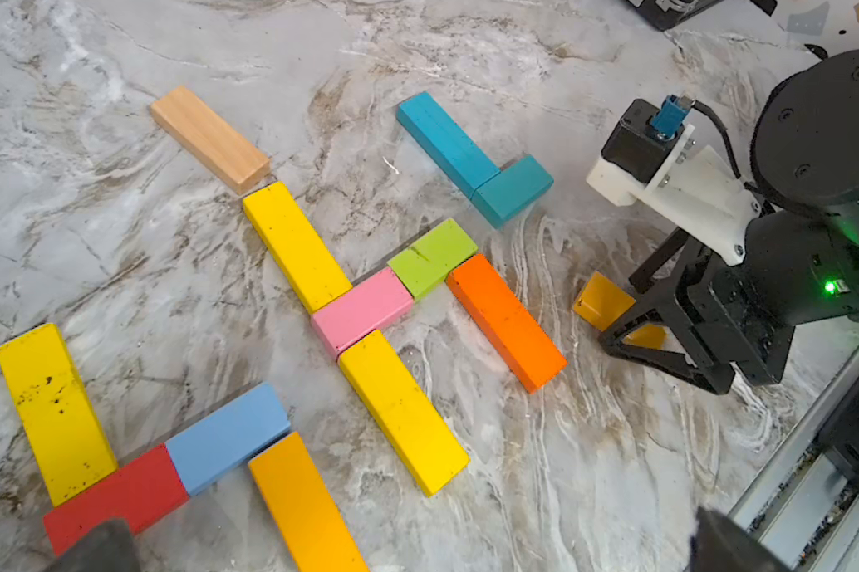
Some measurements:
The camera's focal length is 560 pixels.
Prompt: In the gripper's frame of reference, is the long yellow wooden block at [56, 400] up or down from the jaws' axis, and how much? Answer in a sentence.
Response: The TCP, moving up or down in the gripper's frame to center on the long yellow wooden block at [56, 400], needs to go 120 mm down.

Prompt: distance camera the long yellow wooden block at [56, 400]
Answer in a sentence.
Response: From where the picture was taken, the long yellow wooden block at [56, 400] is about 293 mm away.

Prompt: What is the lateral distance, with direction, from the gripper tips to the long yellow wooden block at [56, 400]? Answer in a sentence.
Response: Compared with the fingertips, the long yellow wooden block at [56, 400] sits off to the side by 186 mm to the left.

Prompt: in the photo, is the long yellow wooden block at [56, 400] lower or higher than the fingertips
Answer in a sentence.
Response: The long yellow wooden block at [56, 400] is higher in the photo.

